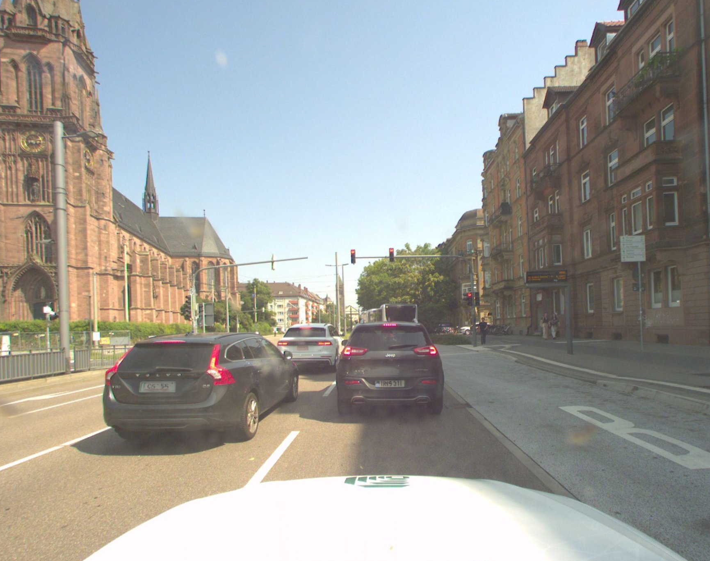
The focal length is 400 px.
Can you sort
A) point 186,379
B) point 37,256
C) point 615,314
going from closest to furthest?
point 186,379 < point 615,314 < point 37,256

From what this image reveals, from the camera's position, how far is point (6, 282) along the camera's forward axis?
57.8m

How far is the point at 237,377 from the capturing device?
506 cm

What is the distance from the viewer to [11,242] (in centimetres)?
5977

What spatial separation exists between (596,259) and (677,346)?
9.30m

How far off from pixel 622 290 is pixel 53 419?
84.4 feet

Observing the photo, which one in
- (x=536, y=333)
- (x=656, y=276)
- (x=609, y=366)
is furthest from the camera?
(x=536, y=333)

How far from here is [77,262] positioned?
60.6 meters

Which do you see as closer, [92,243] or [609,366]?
[609,366]

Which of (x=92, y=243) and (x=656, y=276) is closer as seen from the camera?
(x=656, y=276)

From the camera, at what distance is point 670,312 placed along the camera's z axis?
1732cm

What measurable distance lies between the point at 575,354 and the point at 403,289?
184ft

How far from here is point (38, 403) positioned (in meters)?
9.50

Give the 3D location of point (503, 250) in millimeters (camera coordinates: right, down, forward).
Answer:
(15799, -3045, 42125)

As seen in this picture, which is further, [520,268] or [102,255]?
[102,255]

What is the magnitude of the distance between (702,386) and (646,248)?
34.1 feet

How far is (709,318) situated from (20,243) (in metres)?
77.1

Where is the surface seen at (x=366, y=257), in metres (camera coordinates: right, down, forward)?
(0.75, -1.25, 24.02)

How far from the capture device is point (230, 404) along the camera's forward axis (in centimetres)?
487

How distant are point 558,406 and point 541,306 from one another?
29.8 metres

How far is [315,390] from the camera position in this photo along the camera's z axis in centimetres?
932

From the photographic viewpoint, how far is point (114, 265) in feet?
232

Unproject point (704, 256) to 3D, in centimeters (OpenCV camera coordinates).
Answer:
(1403, -93, 1555)
